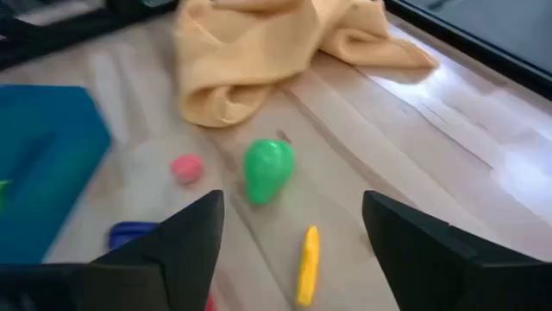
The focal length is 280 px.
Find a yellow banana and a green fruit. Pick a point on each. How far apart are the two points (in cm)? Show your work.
Yellow banana: at (311, 244), depth: about 23.4 cm
Green fruit: at (269, 158), depth: about 24.9 cm
Offset across the image: about 8.0 cm
Depth offset = 24.9 - 23.4 = 1.5 cm
Straight-line distance = sqrt(offset across the image^2 + depth offset^2) = sqrt(8.0^2 + 1.5^2) = 8.1 cm
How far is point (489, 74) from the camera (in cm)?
34.8
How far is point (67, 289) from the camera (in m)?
0.034
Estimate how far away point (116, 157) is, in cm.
31.9
